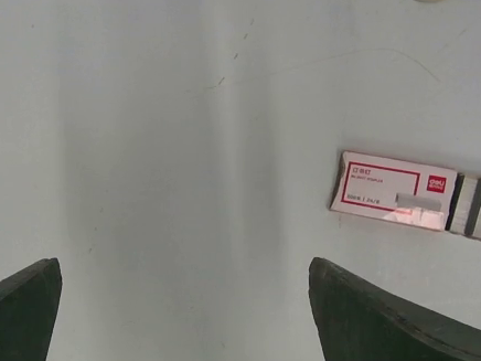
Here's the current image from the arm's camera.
[request] What depth would a depth sensor at the camera report for the small red-and-white rectangular box?
[reply] 279 mm
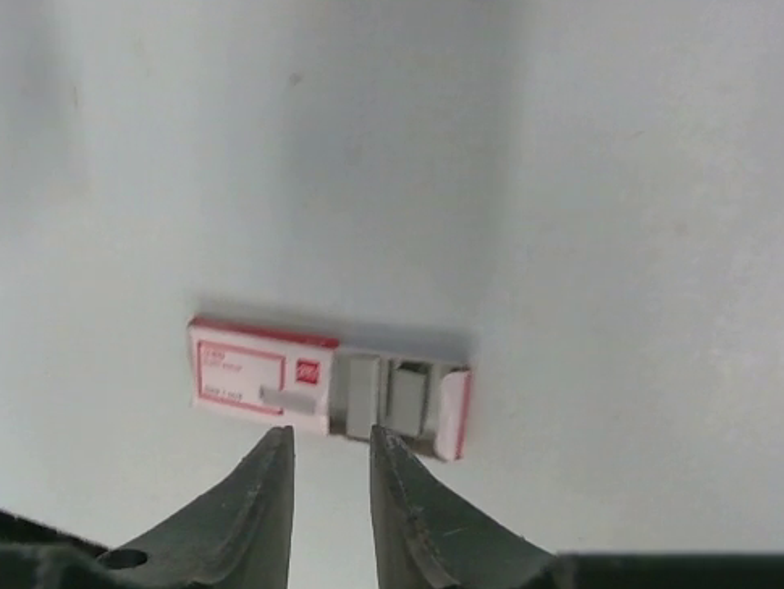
[request] What depth would a depth sensor at the camera report for the small red-and-white rectangular box?
[reply] 256 mm
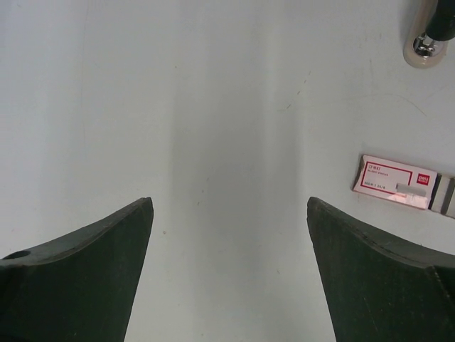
[request] What depth would a depth sensor at the camera report for the small red-and-white rectangular box?
[reply] 282 mm
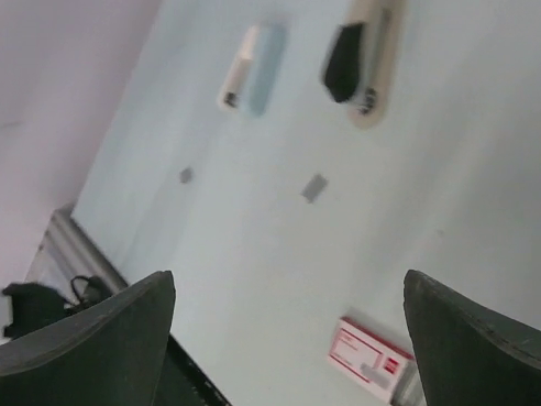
[request] What depth would a depth sensor at the camera report for the small red-and-white rectangular box?
[reply] 338 mm
